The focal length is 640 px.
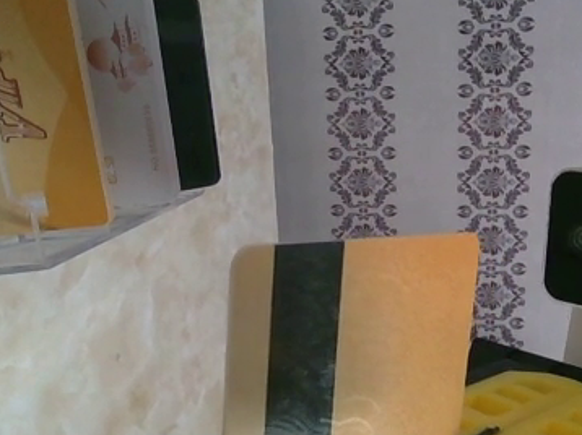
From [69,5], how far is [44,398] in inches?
7.02

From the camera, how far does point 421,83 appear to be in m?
0.620

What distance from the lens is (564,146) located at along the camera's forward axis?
0.591 m

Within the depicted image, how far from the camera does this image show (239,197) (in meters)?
0.534

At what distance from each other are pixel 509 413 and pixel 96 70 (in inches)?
7.77

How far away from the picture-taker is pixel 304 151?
0.664 metres

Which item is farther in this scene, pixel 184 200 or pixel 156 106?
pixel 184 200

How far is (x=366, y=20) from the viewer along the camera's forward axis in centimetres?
62.4

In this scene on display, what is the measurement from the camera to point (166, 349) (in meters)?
0.417

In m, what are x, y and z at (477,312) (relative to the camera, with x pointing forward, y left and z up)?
(0.646, -0.193, -0.098)

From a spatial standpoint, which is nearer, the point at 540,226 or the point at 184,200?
the point at 184,200

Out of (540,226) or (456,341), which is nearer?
(456,341)

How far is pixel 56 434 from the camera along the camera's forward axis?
31.2cm

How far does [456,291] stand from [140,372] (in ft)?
1.027

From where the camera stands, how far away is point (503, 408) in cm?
14.2

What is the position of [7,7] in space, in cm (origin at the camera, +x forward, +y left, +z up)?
(22.9, 9.6, 7.1)

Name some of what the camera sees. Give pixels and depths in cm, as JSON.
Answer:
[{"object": "orange-yellow card", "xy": [4, 112], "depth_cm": 24.0}, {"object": "orange-gold credit card", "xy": [353, 372], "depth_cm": 9.8}]

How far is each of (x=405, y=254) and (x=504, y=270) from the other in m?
0.567
